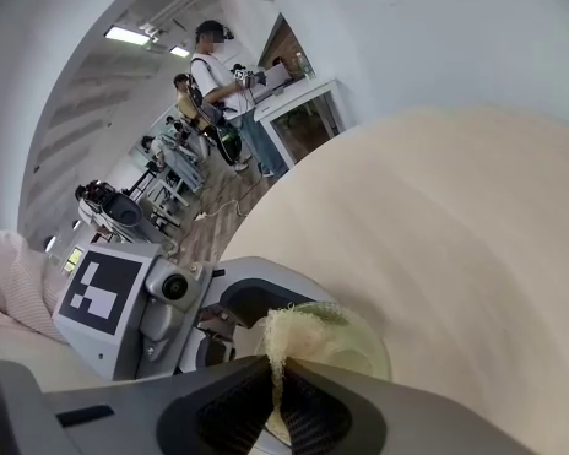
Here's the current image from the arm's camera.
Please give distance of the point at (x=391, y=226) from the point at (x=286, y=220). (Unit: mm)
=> 169 millimeters or so.
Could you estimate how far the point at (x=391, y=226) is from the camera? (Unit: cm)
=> About 21.8 centimeters.
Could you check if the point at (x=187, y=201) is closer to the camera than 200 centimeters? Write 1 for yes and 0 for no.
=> 0
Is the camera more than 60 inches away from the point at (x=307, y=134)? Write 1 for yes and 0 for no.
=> 1
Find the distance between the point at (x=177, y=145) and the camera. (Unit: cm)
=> Roughly 347.5 centimeters.
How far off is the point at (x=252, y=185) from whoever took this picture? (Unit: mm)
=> The camera is 2411 millimeters from the point at (x=252, y=185).
